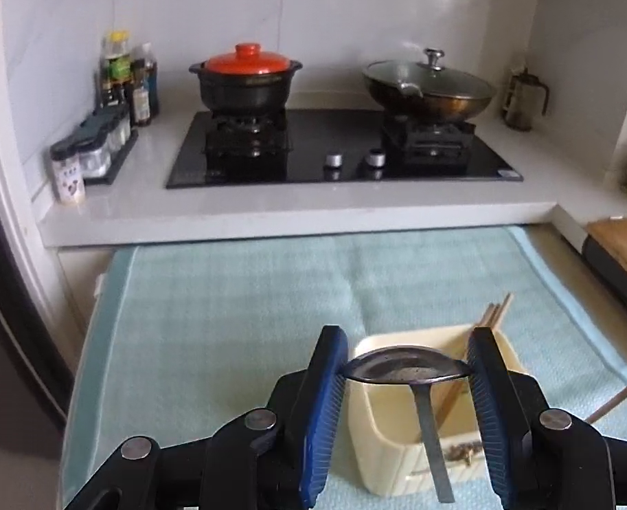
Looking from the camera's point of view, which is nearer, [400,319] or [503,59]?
[400,319]

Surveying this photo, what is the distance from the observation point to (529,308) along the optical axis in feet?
2.050

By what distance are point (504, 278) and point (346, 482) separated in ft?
1.498

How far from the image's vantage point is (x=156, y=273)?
0.677 m

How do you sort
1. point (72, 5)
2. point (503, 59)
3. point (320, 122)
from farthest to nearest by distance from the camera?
point (503, 59) > point (320, 122) > point (72, 5)

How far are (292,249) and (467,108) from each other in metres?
0.494

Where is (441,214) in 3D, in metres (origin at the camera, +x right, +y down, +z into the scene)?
(0.238, -0.076, 0.766)

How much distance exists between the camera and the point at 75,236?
70.4 centimetres

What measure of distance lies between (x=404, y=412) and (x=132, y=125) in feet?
3.200

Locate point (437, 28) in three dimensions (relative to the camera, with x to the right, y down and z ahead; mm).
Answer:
(343, -672, 1090)

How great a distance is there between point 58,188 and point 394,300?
0.655 m

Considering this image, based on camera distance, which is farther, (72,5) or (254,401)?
(72,5)

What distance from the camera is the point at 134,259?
2.298 feet

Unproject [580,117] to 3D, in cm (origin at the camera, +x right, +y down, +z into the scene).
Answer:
(70.9, -37.3, 93.8)

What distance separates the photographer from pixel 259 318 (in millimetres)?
611

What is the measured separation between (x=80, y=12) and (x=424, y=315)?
97.3cm

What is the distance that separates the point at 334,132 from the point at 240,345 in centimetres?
63.8

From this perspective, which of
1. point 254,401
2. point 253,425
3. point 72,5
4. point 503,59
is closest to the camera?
point 253,425

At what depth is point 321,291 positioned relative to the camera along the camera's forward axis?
0.657m

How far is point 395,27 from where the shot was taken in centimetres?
108.5

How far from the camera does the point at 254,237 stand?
0.750m

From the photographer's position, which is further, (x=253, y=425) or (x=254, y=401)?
(x=254, y=401)

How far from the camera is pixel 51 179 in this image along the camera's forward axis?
72.0 centimetres
